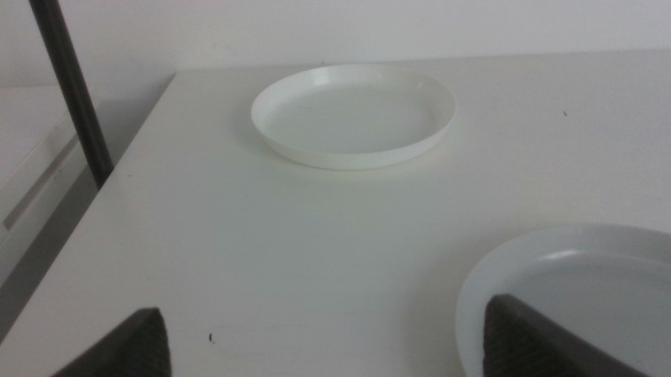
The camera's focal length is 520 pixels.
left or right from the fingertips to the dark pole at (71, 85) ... Left
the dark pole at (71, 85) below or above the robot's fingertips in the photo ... Above
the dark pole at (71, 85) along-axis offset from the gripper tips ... 30.4 centimetres
